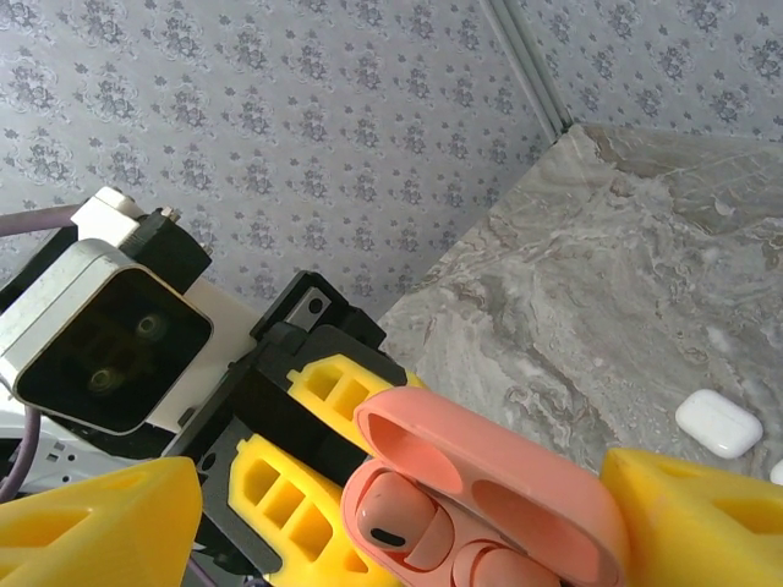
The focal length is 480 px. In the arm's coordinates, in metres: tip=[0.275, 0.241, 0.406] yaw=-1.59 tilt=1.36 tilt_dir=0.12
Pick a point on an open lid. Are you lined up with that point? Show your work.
Open lid: at (489, 471)
Where the gripper would land if lowered vertically: (428, 498)
Error right in the image ~ 0.018 m
Error up in the image ~ -0.004 m
Image right, in the arm's axes = (cos(yaw), sin(yaw)) = (cos(-1.59), sin(-1.59)) = (-0.019, -1.000)
Image up, in the arm's axes = (-sin(yaw), cos(yaw)) = (1.000, -0.019)
Move = error right * image right + error up * image up = 0.018 * (-0.019, -1.000) + (-0.004) * (1.000, -0.019) = (-0.004, -0.018) m
New position = tip + move = (0.275, 0.241) + (-0.004, -0.018) = (0.271, 0.223) m
Distance to move = sqrt((-0.004)**2 + (-0.018)**2) = 0.018 m
Lined up (within 0.02 m)? 0.018 < 0.02, so yes
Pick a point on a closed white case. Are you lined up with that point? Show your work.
Closed white case: at (718, 423)
Where the gripper would land if lowered vertically: (428, 498)
Error right in the image ~ 0.089 m
Error up in the image ~ 0.187 m
Image right, in the arm's axes = (cos(yaw), sin(yaw)) = (cos(-1.59), sin(-1.59)) = (-0.019, -1.000)
Image up, in the arm's axes = (-sin(yaw), cos(yaw)) = (1.000, -0.019)
Move = error right * image right + error up * image up = 0.089 * (-0.019, -1.000) + 0.187 * (1.000, -0.019) = (0.185, -0.093) m
New position = tip + move = (0.275, 0.241) + (0.185, -0.093) = (0.460, 0.148) m
Distance to move = sqrt(0.185**2 + (-0.093)**2) = 0.207 m
Lined up (within 0.02 m)? 0.207 >= 0.02, so no
